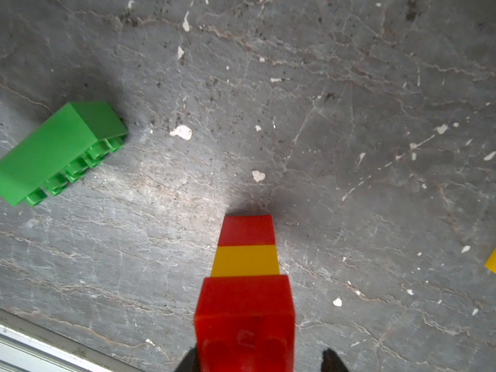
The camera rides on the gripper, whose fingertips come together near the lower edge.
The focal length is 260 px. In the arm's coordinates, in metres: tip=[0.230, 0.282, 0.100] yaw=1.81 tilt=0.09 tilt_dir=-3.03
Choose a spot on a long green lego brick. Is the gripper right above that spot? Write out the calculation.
Long green lego brick: pixel (69, 144)
Spot straight below the gripper: (267, 361)
Offset right in the image: about -0.096 m
Offset up in the image: about 0.066 m
Image right, in the arm's axes = (cos(yaw), sin(yaw)) = (cos(1.81), sin(1.81)) = (-0.237, 0.972)
Image up, in the arm's axes = (-sin(yaw), cos(yaw)) = (-0.972, -0.237)
Move = offset right * image right + offset up * image up = -0.096 * (-0.237, 0.972) + 0.066 * (-0.972, -0.237) = (-0.041, -0.109) m
Target = tip + move = (0.230, 0.282) + (-0.041, -0.109) = (0.189, 0.173) m
Length of the move = sqrt((-0.041)^2 + (-0.109)^2) = 0.116 m
Lined up (within 0.02 m)? 0.116 >= 0.02, so no
